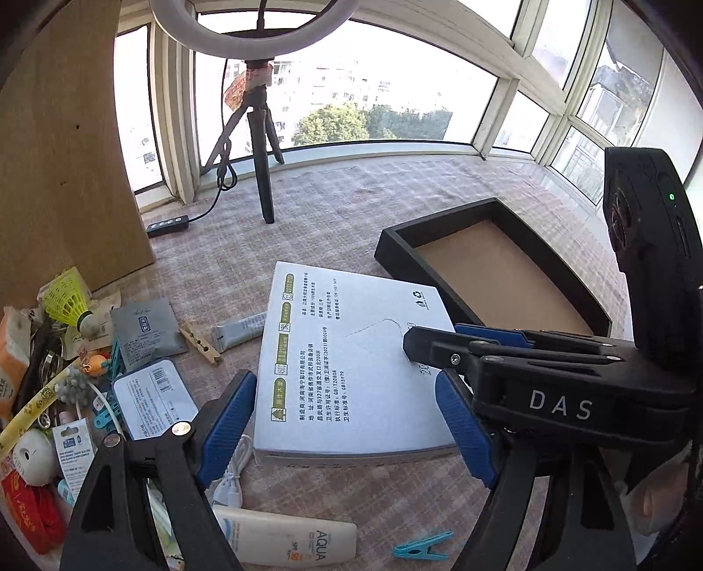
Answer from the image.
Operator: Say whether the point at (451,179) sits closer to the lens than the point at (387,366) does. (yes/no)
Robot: No
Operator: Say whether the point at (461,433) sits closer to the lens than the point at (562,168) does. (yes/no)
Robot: Yes
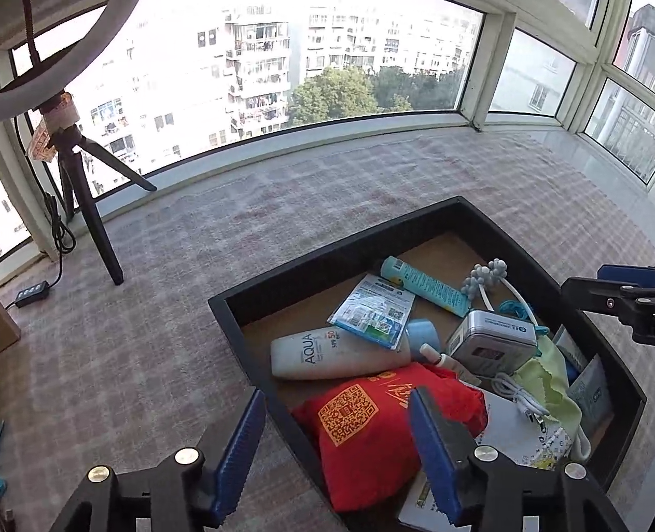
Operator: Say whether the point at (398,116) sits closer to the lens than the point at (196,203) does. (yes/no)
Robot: No
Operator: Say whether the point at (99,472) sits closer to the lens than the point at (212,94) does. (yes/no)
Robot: Yes
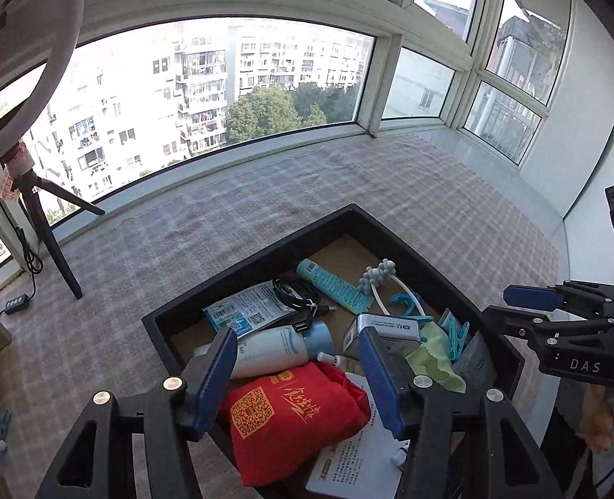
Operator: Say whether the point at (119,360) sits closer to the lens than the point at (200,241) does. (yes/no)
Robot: Yes
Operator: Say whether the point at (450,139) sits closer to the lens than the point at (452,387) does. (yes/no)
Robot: No
